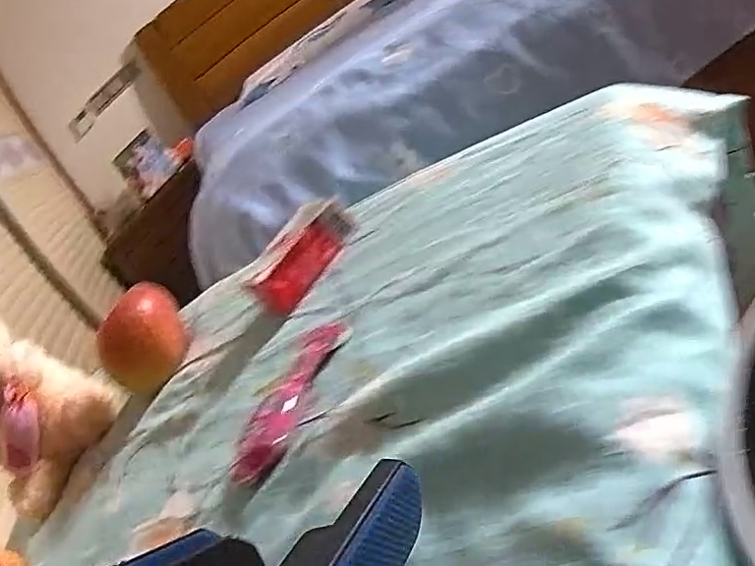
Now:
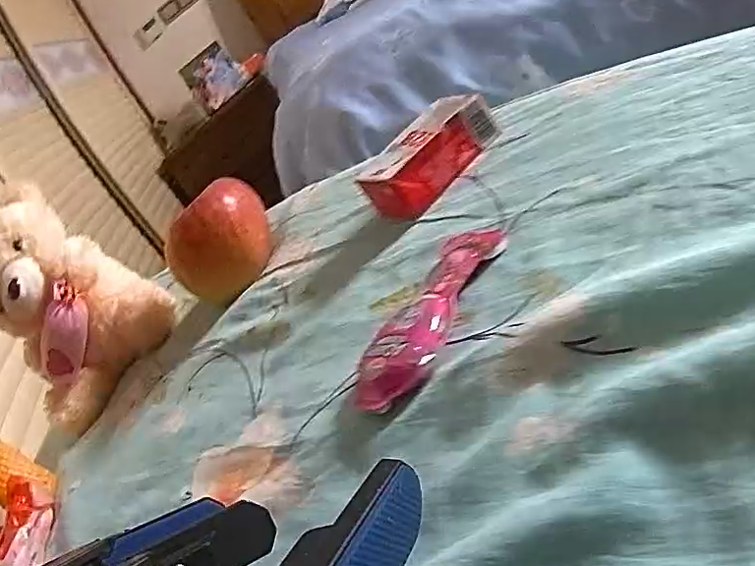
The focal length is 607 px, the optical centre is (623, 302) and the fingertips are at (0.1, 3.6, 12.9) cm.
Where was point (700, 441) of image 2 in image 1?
[450, 495]
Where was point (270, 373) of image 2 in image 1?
[184, 456]
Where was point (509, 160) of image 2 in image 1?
[360, 255]
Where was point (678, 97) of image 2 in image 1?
[491, 185]
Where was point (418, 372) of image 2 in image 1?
[274, 450]
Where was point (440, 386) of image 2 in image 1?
[290, 460]
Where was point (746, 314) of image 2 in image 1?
[492, 388]
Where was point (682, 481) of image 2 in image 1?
[437, 528]
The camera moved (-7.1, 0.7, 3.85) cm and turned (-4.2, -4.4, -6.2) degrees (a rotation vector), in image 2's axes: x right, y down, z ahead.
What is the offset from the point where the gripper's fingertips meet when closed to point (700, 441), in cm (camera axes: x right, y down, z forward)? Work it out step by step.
In image 1: (450, 495)
Lens distortion: too large to triangulate
Depth ≈ 16.2 cm
Right of the camera = (x − centre x) × depth / focal length = (700 − 623) × 16.2 / 607 = 2.1 cm
Down from the camera = (y − centre y) × depth / focal length = (441 − 302) × 16.2 / 607 = 3.7 cm
From the fingertips = (right, down, depth) − fingertips = (2.1, 3.7, 16.2) − (0.1, 3.6, 12.9) = (2.0, 0.1, 3.3) cm
Is that point where the fingertips would close? no
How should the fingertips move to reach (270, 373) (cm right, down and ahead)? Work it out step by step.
In image 1: (184, 456)
Lens distortion: too large to triangulate
Depth ≈ 28.8 cm
Right of the camera ≈ -19.1 cm
Down from the camera ≈ 3.9 cm
From the fingertips = (right, down, depth) − fingertips = (-19.1, 3.9, 28.8) − (0.1, 3.6, 12.9) = (-19.2, 0.3, 15.9) cm
Is that point where the fingertips would close? no
